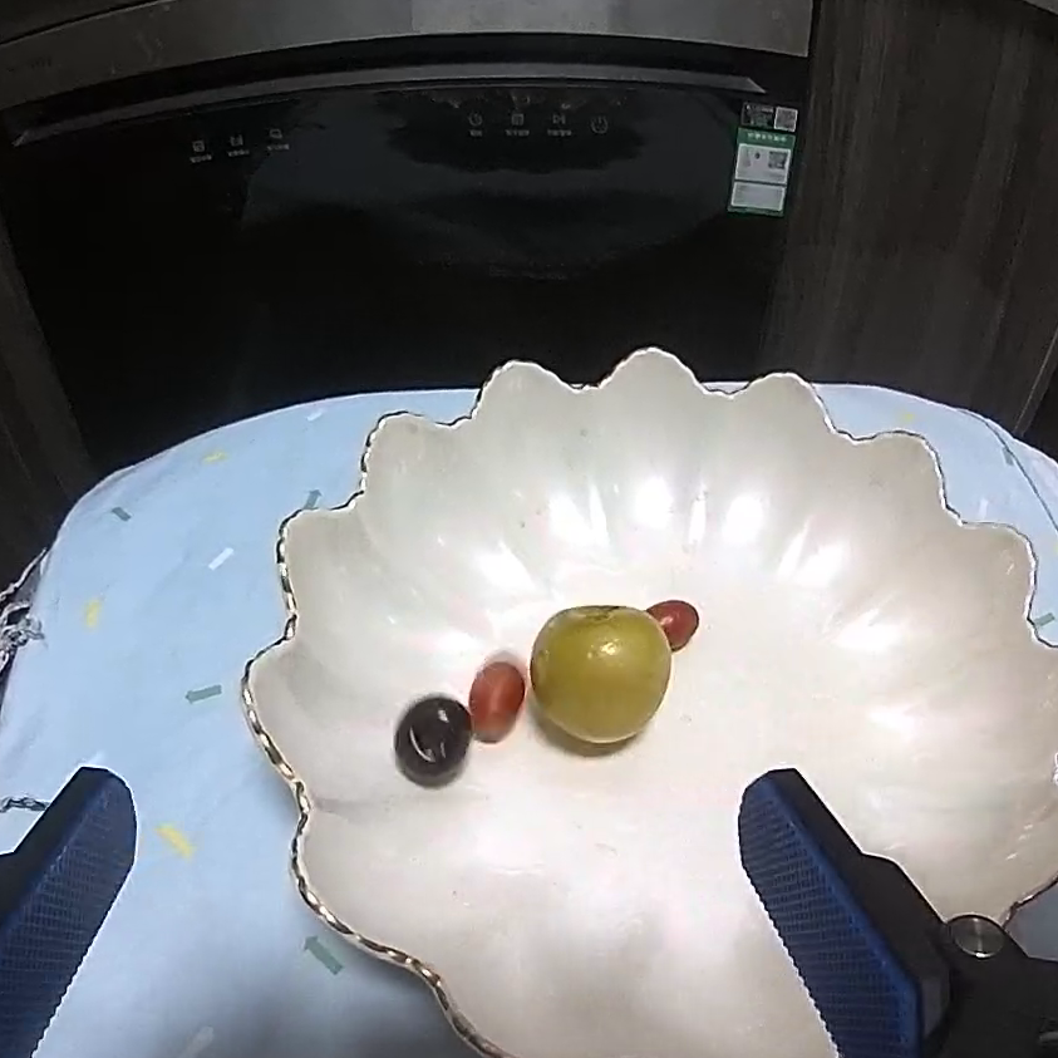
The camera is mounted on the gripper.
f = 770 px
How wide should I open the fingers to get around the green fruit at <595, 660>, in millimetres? 46 millimetres wide.
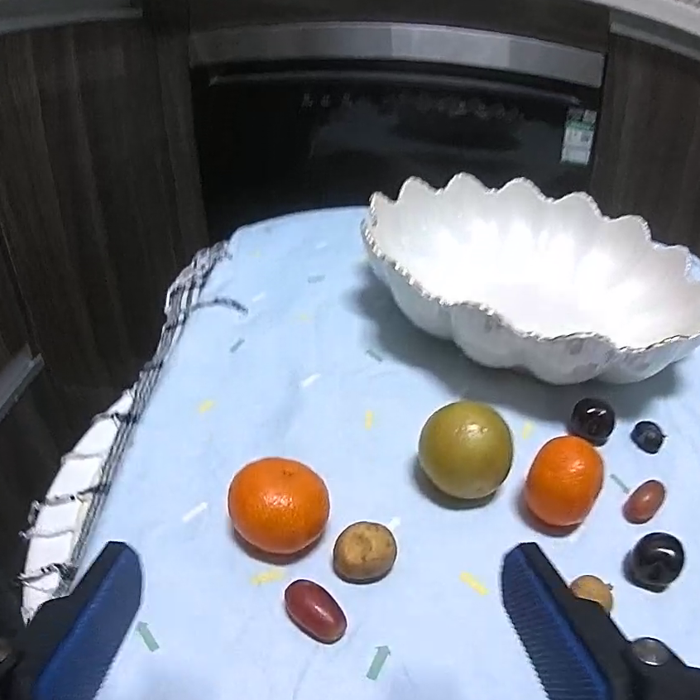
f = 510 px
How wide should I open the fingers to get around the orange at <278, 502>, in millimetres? 43 millimetres wide.
